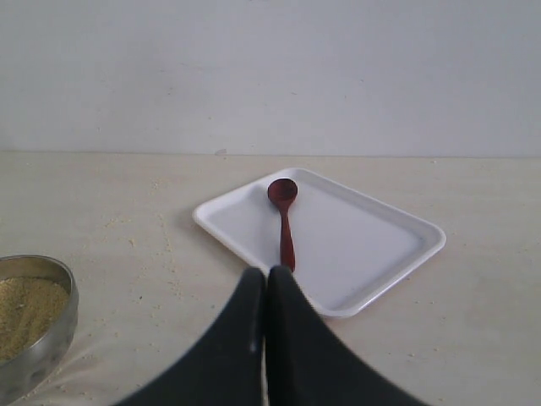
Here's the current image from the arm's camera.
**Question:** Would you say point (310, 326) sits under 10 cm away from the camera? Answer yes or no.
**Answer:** Yes

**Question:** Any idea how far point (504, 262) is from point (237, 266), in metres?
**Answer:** 0.277 m

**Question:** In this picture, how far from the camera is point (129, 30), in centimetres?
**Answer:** 64.1 cm

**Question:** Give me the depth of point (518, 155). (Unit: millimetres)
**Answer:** 636 mm

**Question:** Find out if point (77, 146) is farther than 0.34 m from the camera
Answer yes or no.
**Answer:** Yes

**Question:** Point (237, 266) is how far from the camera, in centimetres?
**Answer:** 45.2 cm

